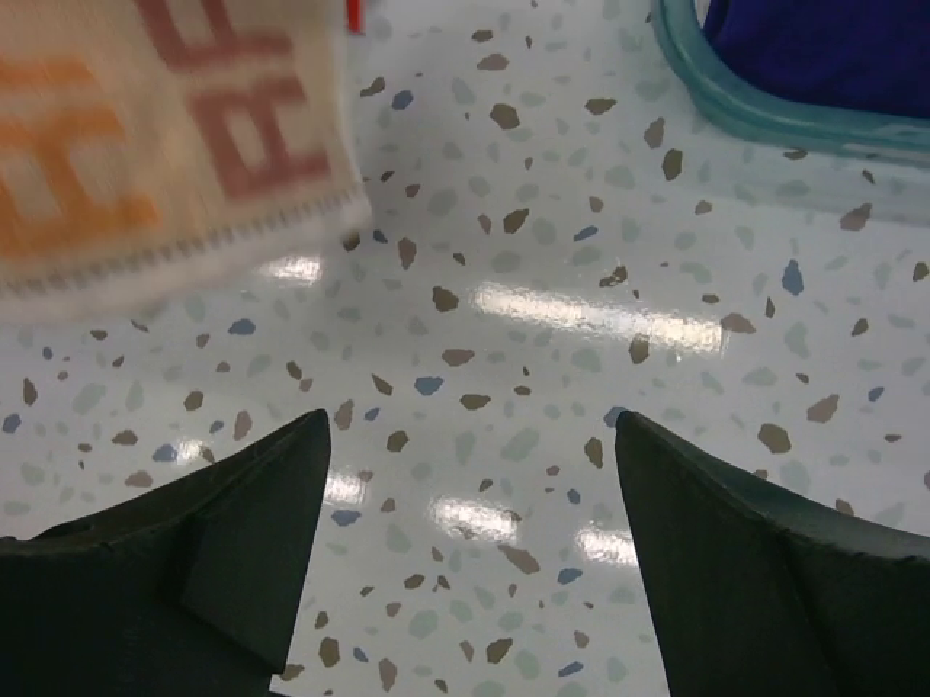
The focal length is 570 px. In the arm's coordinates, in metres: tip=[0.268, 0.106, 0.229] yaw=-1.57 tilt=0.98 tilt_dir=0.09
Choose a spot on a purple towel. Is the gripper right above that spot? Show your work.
Purple towel: at (814, 44)
Going straight down, the gripper lands at: (516, 418)
Error right in the image ≈ 0.179 m
Error up in the image ≈ 0.222 m
Image right, in the arm's axes = (cos(yaw), sin(yaw)) = (cos(-1.57), sin(-1.57)) = (0.001, -1.000)
Image up, in the arm's axes = (-sin(yaw), cos(yaw)) = (1.000, 0.001)
Move = error right × image right + error up × image up = 0.179 × (0.001, -1.000) + 0.222 × (1.000, 0.001) = (0.222, -0.179) m
New position = tip + move = (0.268, 0.106) + (0.222, -0.179) = (0.490, -0.073) m
Length of the move = √(0.222² + (-0.179)²) = 0.285 m
Lined up (within 0.02 m)? 0.285 ≥ 0.02, so no
